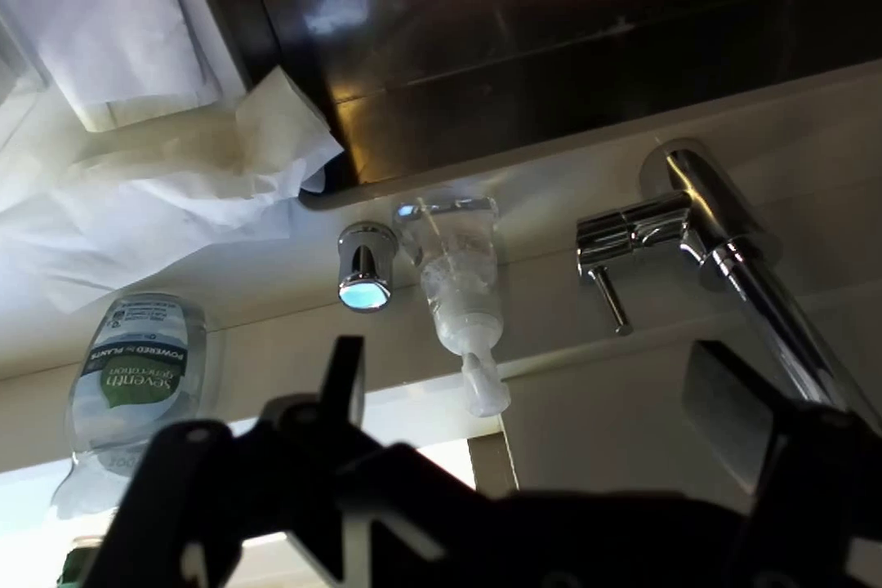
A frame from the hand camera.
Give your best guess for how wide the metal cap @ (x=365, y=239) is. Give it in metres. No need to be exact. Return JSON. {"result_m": 0.04}
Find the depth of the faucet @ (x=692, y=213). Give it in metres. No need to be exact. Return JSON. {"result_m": 0.40}
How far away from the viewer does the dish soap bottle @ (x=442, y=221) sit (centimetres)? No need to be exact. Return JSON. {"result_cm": 44}
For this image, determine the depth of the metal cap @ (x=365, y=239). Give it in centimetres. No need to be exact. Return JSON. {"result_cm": 46}
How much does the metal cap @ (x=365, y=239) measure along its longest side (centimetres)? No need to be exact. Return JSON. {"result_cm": 7}
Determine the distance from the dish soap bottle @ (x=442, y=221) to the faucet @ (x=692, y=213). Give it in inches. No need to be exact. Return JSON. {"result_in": 7}
